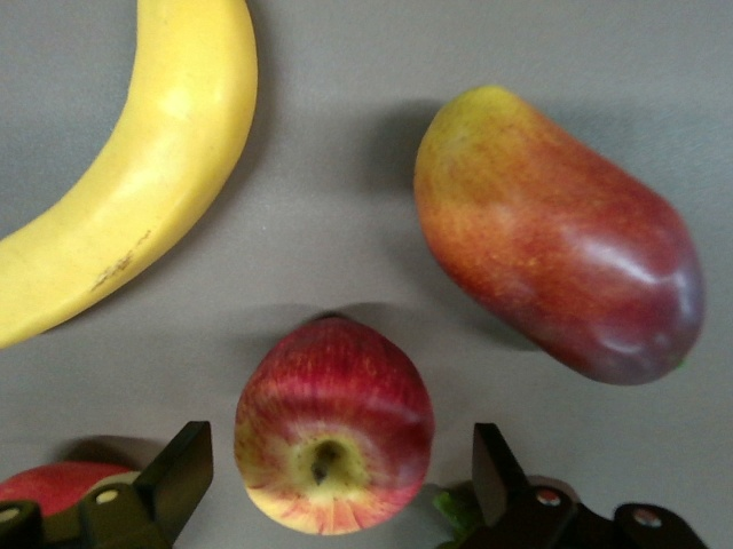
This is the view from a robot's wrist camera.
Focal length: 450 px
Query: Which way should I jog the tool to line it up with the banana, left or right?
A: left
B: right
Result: A: left
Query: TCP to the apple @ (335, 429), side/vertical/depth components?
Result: 0.0 inches to the left, 0.7 inches up, 1.0 inches back
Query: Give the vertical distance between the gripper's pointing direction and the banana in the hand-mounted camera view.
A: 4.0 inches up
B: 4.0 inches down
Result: A: 4.0 inches up
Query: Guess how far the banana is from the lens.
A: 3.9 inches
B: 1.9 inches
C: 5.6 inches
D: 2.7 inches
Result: C: 5.6 inches
